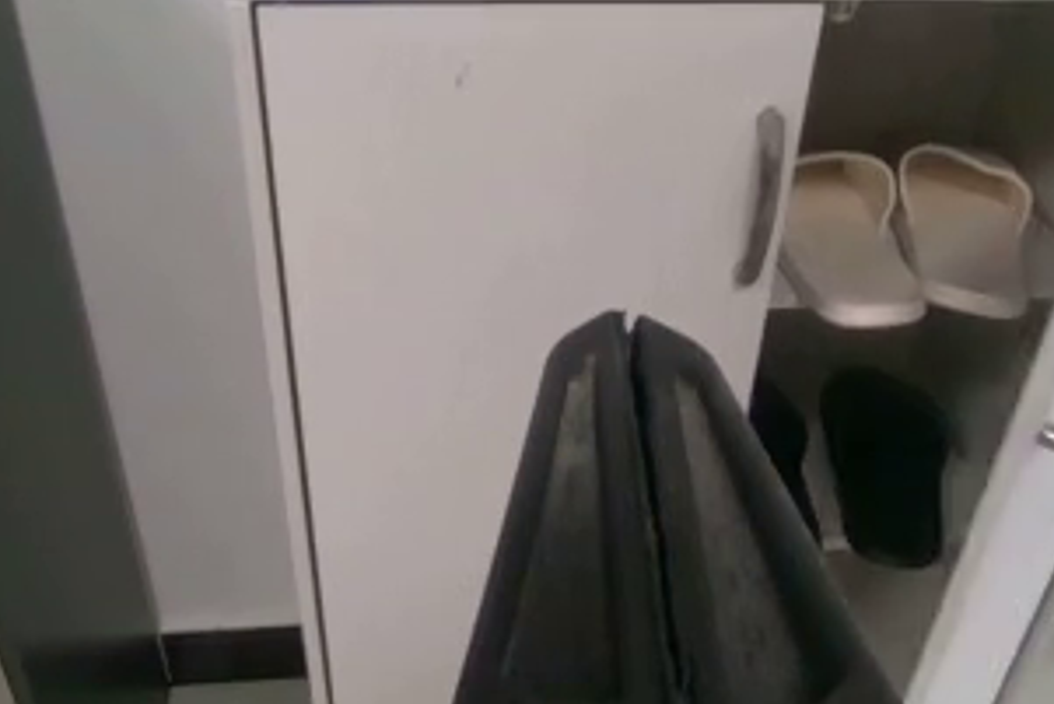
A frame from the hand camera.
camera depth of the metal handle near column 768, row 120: 22.9 inches.
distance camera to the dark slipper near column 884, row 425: 36.1 inches.
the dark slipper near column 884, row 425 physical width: 3.3 inches.
